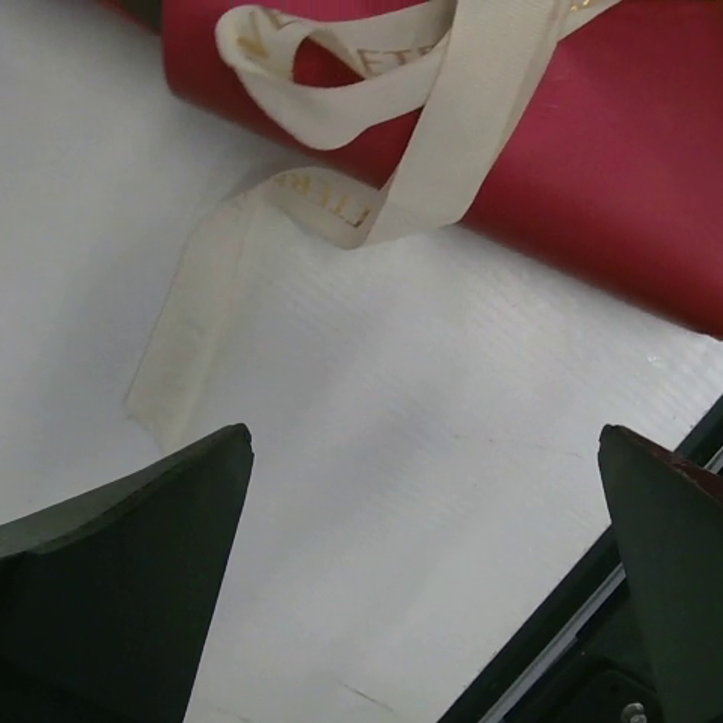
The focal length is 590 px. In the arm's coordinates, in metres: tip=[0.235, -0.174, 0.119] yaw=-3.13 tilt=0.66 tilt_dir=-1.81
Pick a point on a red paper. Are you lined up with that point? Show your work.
Red paper: at (652, 176)
Where the gripper would land if lowered straight down: (381, 351)
Gap right in the image ~ 0.081 m
Gap up in the image ~ 0.066 m
Image right, in the arm's axes = (cos(yaw), sin(yaw)) = (cos(-3.13), sin(-3.13)) = (-1.000, -0.012)
Image up, in the arm's axes = (-sin(yaw), cos(yaw)) = (0.012, -1.000)
Move = gap right * image right + gap up * image up = 0.081 * (-1.000, -0.012) + 0.066 * (0.012, -1.000) = (-0.080, -0.067) m
Goal = tip + move = (0.235, -0.174) + (-0.080, -0.067) = (0.155, -0.241) m
Distance to move = sqrt((-0.080)**2 + (-0.067)**2) = 0.104 m
Lined up (within 0.02 m)? 0.104 >= 0.02, so no
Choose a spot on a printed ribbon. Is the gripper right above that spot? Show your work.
Printed ribbon: at (442, 56)
Where the gripper would land if lowered straight down: (381, 351)
Gap right in the image ~ 0.008 m
Gap up in the image ~ 0.093 m
Image right, in the arm's axes = (cos(yaw), sin(yaw)) = (cos(-3.13), sin(-3.13)) = (-1.000, -0.012)
Image up, in the arm's axes = (-sin(yaw), cos(yaw)) = (0.012, -1.000)
Move = gap right * image right + gap up * image up = 0.008 * (-1.000, -0.012) + 0.093 * (0.012, -1.000) = (-0.007, -0.093) m
Goal = tip + move = (0.235, -0.174) + (-0.007, -0.093) = (0.228, -0.267) m
Distance to move = sqrt((-0.007)**2 + (-0.093)**2) = 0.093 m
Lined up (within 0.02 m)? 0.093 >= 0.02, so no
